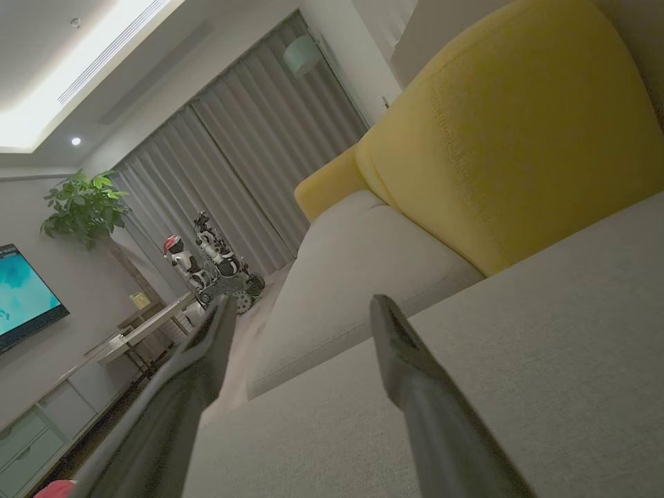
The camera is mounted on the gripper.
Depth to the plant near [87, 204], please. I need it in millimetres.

3061 mm

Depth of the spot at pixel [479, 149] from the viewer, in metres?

0.554 m

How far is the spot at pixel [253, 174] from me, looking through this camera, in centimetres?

377.2 cm

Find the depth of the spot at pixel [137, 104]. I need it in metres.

3.595 m

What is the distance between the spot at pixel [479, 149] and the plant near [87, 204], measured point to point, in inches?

140.9 in

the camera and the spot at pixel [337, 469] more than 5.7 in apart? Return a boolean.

True

